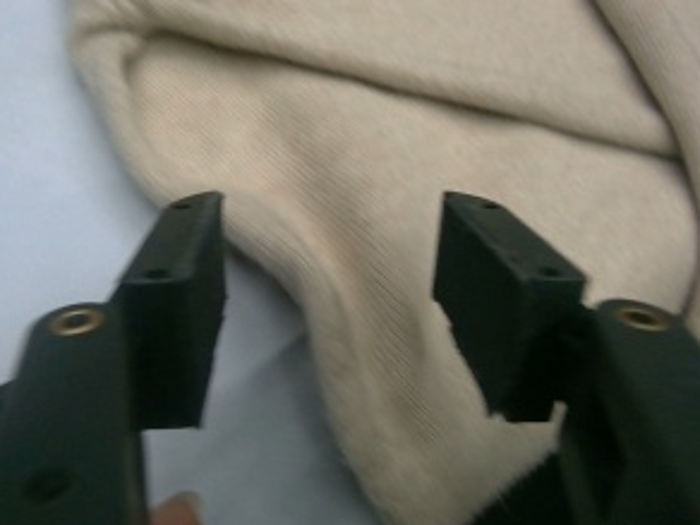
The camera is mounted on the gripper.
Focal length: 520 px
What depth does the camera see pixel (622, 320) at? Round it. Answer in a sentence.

I'd estimate 8 cm.

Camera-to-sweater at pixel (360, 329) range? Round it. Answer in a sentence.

It's 12 cm away.

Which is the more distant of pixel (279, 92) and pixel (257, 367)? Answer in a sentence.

Pixel (279, 92) is the more distant one.

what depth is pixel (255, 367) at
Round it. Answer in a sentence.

It's roughly 12 cm from the lens.

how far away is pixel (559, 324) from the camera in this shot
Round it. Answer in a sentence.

The camera is 8 cm from pixel (559, 324).

